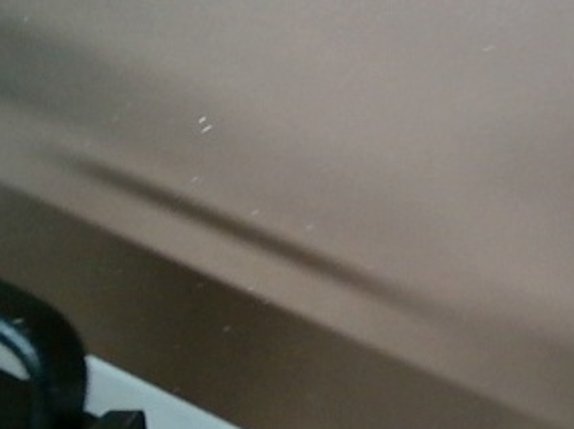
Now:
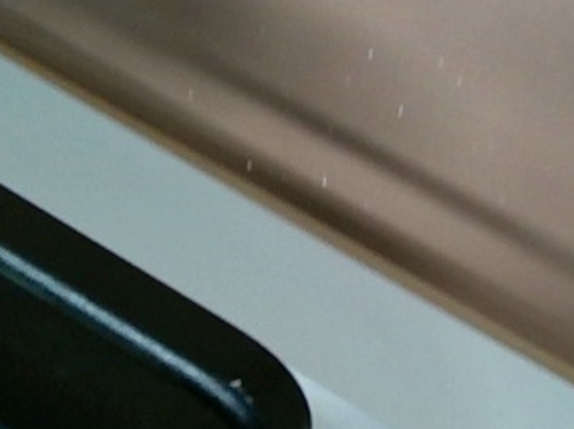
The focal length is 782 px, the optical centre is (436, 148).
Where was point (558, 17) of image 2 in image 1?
[331, 260]
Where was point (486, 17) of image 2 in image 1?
[281, 262]
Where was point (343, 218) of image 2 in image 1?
hidden
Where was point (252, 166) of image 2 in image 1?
hidden
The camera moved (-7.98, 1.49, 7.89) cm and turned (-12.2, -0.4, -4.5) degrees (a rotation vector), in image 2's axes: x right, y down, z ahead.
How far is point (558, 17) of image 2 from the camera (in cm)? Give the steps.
Match in image 1: (331, 260)
Lens distortion: small
With the camera's turn undone = (331, 260) rotated by (12.2, 0.4, 4.5) degrees = (335, 84)
Parallax in x = 335 - 558 = -223 px
Pixels from centre = 335 - 436 = -101 px
Depth = (focal length × move right - pixels from centre × move ahead) / parallax = (782 × (-7.98) - (-101) × 7.89) / (-223) = (-6240.36 - (-796.89)) / (-223) = -5443.47 / (-223) = 24.4 cm
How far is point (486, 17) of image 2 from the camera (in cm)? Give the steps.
Match in image 1: (281, 262)
Lens distortion: small
With the camera's turn undone = (281, 262) rotated by (12.2, 0.4, 4.5) degrees = (286, 83)
Parallax in x = 286 - 486 = -200 px
Pixels from centre = 286 - 436 = -150 px
Depth = (focal length × move right - pixels from centre × move ahead) / parallax = (782 × (-7.98) - (-150) × 7.89) / (-200) = (-6240.36 - (-1183.5)) / (-200) = -5056.86 / (-200) = 25.3 cm
